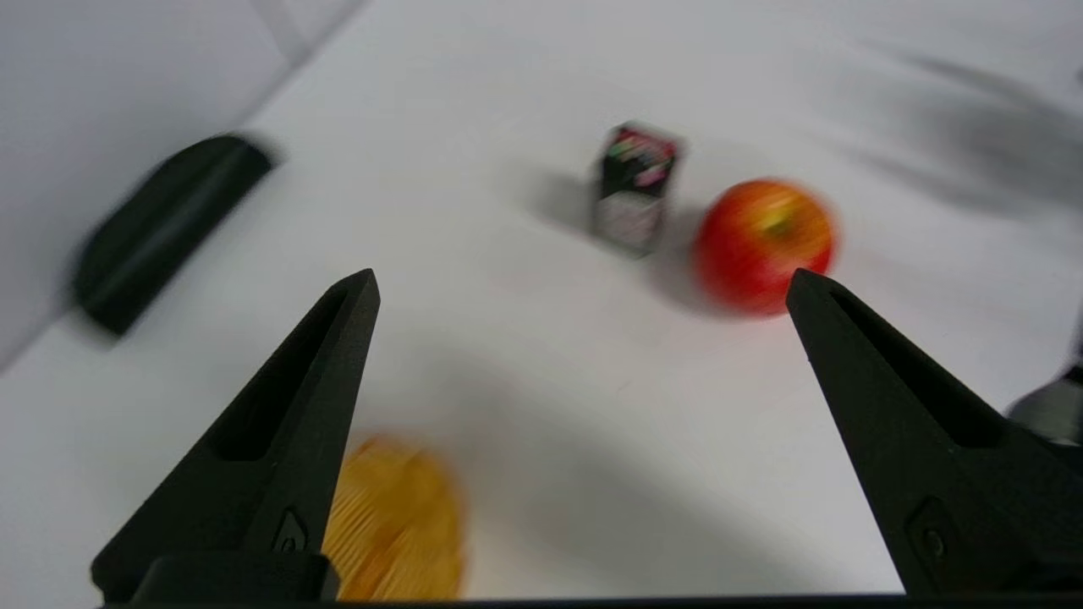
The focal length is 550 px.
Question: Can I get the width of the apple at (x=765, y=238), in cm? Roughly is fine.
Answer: Around 7 cm across.

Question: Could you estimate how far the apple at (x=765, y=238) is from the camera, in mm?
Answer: Estimated at 299 mm.

